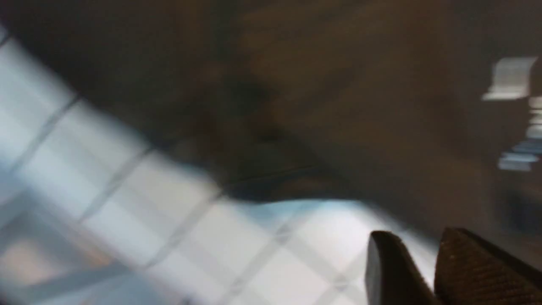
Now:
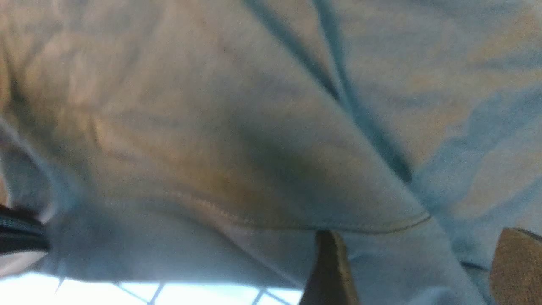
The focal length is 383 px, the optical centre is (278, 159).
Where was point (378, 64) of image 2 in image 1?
out of view
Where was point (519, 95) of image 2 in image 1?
out of view
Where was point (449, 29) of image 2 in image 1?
out of view
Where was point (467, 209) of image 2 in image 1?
out of view
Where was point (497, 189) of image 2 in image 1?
out of view
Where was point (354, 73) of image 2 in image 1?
out of view
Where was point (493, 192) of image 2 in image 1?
out of view
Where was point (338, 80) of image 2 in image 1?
out of view
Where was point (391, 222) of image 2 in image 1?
out of view
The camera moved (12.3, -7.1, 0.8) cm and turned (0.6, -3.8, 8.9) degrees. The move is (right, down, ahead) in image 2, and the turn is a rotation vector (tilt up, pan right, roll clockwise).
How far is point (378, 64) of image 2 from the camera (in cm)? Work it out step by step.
In image 1: out of view, so can't triangulate
Depth ≈ 17.8 cm
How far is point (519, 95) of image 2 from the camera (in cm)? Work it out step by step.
In image 1: out of view, so can't triangulate
Depth ≈ 17.7 cm
